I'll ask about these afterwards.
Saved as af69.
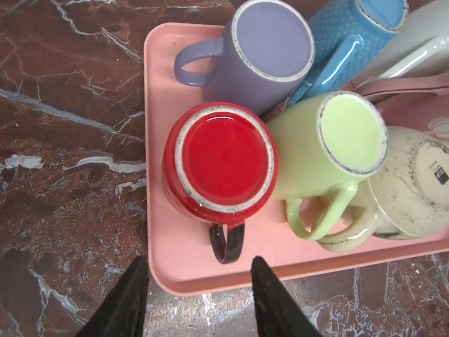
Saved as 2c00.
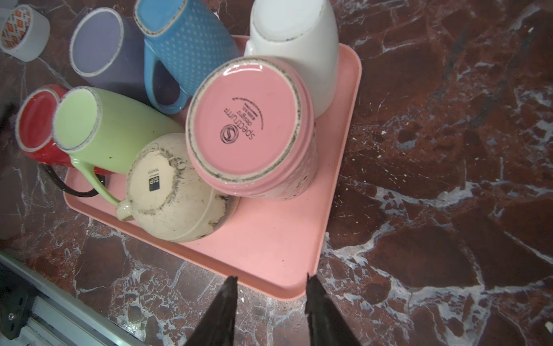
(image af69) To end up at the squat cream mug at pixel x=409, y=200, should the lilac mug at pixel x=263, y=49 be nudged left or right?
right
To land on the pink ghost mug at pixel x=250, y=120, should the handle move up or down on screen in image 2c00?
down
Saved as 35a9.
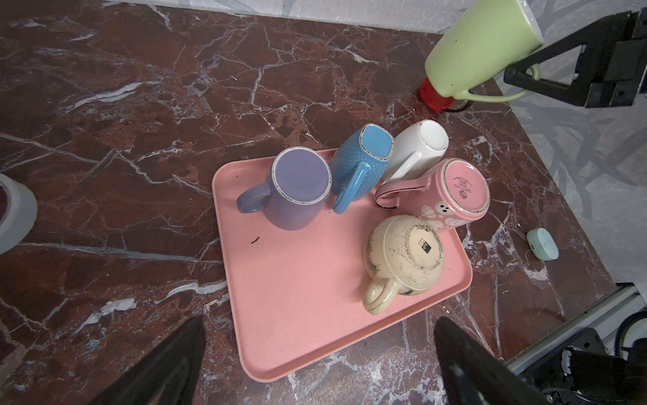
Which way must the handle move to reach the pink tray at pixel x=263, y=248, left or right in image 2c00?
right
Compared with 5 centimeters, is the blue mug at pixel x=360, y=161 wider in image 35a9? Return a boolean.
True
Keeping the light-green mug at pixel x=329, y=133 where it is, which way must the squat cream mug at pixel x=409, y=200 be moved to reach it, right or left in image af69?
left
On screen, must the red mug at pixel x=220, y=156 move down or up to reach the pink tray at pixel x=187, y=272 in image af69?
down
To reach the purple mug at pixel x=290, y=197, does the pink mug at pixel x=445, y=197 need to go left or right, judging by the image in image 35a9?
left
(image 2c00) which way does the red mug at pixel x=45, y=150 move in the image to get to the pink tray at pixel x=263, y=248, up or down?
down
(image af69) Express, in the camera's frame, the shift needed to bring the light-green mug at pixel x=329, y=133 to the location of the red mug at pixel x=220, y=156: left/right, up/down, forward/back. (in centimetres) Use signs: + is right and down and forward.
(-7.3, 1.5, 0.4)
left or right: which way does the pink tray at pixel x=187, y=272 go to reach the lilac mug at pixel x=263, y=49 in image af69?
right
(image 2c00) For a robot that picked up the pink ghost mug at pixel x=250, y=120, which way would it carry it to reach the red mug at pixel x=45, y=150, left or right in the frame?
left
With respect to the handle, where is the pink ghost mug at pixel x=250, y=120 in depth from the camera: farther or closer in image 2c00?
closer
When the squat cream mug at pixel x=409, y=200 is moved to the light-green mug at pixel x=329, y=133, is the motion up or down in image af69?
up
